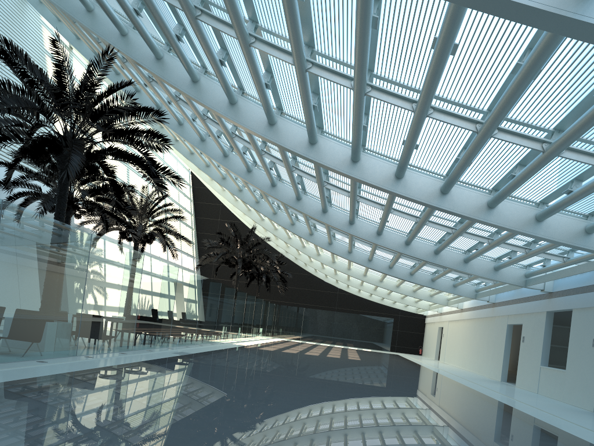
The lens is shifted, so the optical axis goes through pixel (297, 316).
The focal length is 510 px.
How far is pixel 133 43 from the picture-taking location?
35.6 feet

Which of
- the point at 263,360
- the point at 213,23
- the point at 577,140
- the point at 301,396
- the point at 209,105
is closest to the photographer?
the point at 577,140

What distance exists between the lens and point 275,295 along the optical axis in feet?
137

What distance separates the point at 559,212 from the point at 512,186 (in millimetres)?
2075

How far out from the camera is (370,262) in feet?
73.3

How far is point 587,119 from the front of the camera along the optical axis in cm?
592

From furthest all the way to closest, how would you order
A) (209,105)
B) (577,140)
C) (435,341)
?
(435,341) → (209,105) → (577,140)

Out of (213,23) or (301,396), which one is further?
(301,396)

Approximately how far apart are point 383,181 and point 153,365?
250 inches

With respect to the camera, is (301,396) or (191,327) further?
(191,327)

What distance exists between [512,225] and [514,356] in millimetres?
23638

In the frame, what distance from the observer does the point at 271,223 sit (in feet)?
89.5

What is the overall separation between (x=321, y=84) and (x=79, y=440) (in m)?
6.78

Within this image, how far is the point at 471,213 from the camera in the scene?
10090mm

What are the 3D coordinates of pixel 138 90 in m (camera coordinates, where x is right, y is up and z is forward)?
(-5.37, 7.67, 17.11)

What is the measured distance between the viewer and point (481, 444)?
675cm

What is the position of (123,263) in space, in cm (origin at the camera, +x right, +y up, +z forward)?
(-429, 132, 1250)

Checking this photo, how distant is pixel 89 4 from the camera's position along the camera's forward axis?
1079 cm

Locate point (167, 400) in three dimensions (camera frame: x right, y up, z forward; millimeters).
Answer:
(-1827, -1179, 7129)

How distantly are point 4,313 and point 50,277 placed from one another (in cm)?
138

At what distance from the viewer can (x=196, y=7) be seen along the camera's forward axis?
768 centimetres

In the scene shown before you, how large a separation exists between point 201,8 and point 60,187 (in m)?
5.78
